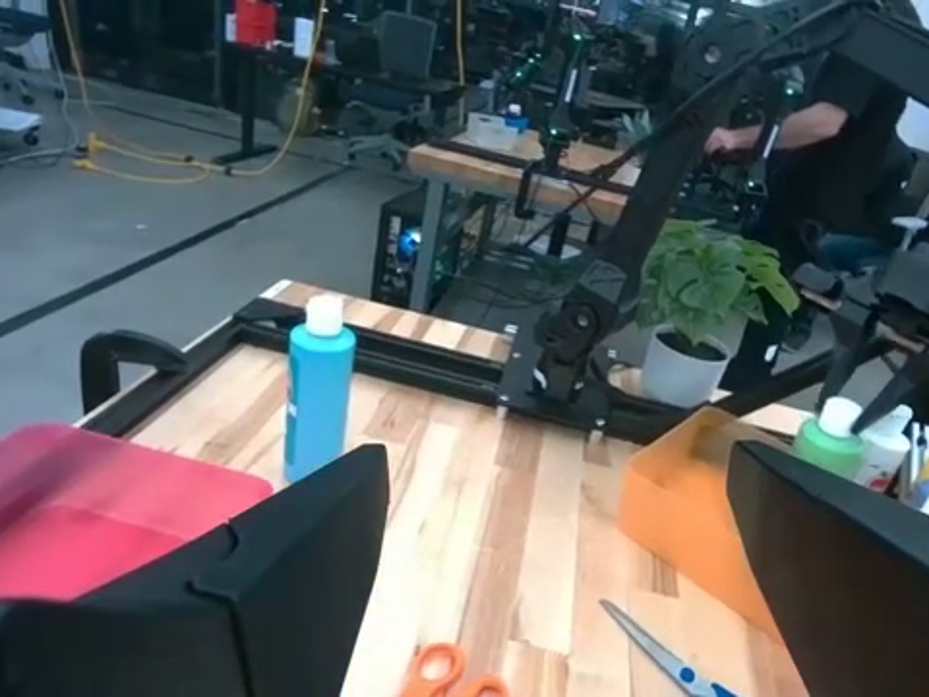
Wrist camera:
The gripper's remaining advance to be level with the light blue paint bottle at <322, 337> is 36 centimeters.
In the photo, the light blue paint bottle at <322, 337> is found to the left of the gripper.
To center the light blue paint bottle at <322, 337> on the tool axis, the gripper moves 16 centimeters left and 10 centimeters down.
